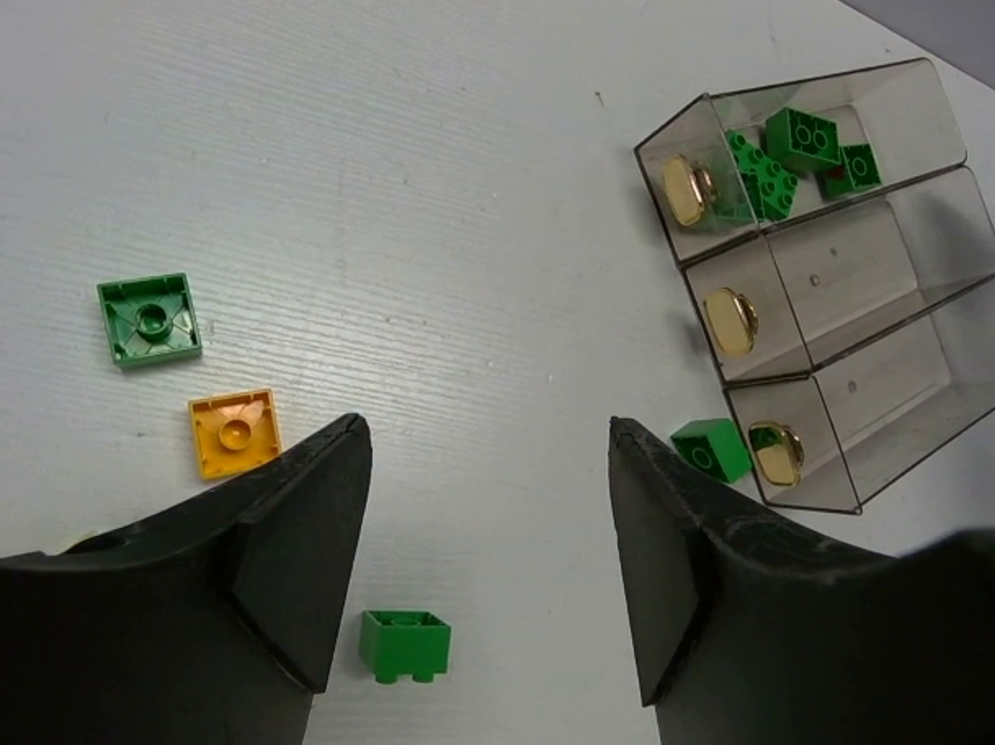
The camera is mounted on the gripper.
Q1. how far is the chunky green brick at pixel (709,443) away from the gripper tips
Measure in inches.
A1. Looks like 9.0 inches.

